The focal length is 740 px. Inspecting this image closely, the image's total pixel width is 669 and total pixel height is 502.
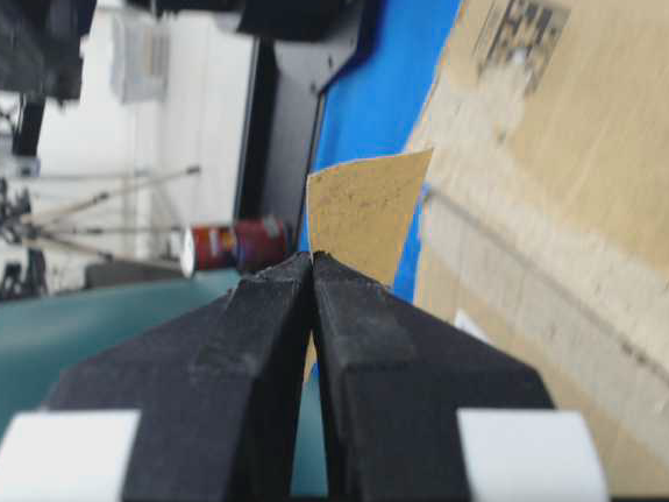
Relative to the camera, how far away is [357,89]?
0.549 metres

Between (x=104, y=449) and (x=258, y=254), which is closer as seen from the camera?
(x=104, y=449)

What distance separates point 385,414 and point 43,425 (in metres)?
0.031

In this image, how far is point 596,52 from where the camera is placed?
0.665 feet

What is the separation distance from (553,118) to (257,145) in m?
0.583

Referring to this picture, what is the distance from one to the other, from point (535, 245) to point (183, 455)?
0.184 meters

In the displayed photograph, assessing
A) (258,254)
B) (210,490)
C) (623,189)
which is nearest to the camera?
(210,490)

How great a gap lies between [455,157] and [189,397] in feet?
0.686

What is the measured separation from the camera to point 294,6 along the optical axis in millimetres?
534

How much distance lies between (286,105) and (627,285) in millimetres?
530

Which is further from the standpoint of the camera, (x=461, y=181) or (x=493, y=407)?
(x=461, y=181)

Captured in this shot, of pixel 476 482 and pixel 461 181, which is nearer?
pixel 476 482

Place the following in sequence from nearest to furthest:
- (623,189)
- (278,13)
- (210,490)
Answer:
(210,490) → (623,189) → (278,13)

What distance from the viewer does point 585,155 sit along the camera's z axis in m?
0.209

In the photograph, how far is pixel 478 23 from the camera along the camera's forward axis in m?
0.247

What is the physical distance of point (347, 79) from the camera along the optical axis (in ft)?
1.852

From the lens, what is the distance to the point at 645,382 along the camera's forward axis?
0.649ft

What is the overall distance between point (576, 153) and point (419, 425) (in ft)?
0.531

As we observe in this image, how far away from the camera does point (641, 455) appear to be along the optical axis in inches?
8.00

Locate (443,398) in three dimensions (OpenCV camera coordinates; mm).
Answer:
(10, 14, 72)

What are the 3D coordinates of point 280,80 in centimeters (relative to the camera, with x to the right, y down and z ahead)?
(-5.1, -16.2, 70.2)

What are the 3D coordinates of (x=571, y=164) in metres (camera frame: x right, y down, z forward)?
(0.068, -0.025, 0.214)

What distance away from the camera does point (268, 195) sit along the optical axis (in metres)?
0.762
